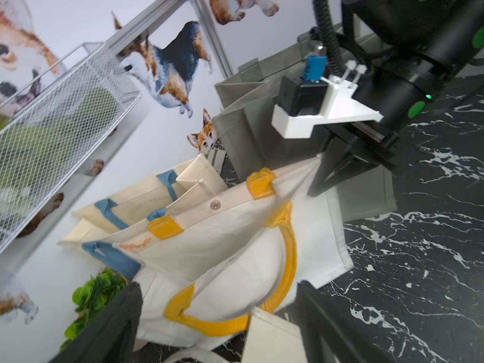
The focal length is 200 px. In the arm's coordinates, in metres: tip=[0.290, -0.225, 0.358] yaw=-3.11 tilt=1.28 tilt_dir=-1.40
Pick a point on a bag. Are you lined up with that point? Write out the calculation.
Bag: at (245, 271)
Spot straight below the gripper: (317, 361)
Offset right in the image ≈ -0.051 m
Offset up in the image ≈ 0.084 m
Image right, in the arm's axes = (cos(yaw), sin(yaw)) = (cos(-3.11), sin(-3.11)) = (-1.000, -0.032)
Image up, in the arm's axes = (-sin(yaw), cos(yaw)) = (0.032, -1.000)
Move = offset right × image right + offset up × image up = -0.051 × (-1.000, -0.032) + 0.084 × (0.032, -1.000) = (0.054, -0.082) m
New position = tip + move = (0.290, -0.225) + (0.054, -0.082) = (0.344, -0.307) m
Length of the move = √(0.054² + (-0.082)²) = 0.098 m
Lined up (within 0.02 m)? 0.098 ≥ 0.02, so no
